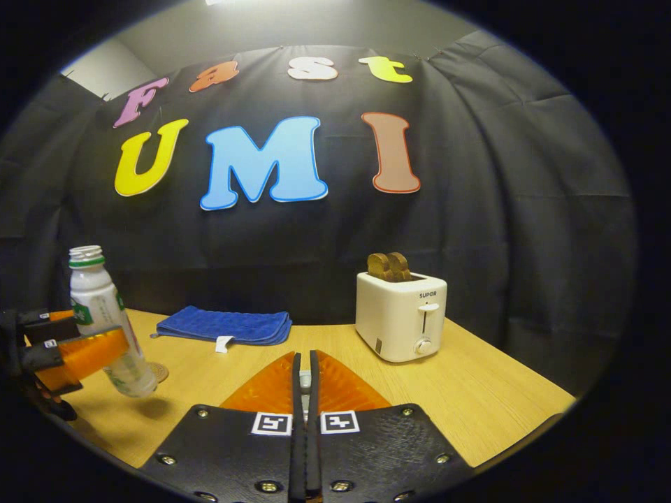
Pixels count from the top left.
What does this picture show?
A wide-angle view from a gripper shows a wooden table with a white toaster holding bread, a blue towel and a bottle held by another gripper at the left, in front of a black backdrop with colourful letters reading "Fast UMI".

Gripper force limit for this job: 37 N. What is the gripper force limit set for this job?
The gripper force limit is 37 N.

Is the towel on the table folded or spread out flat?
The towel is folded.

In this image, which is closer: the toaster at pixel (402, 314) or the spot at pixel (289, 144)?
the toaster at pixel (402, 314)

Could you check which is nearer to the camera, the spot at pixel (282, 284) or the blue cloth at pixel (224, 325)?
the blue cloth at pixel (224, 325)

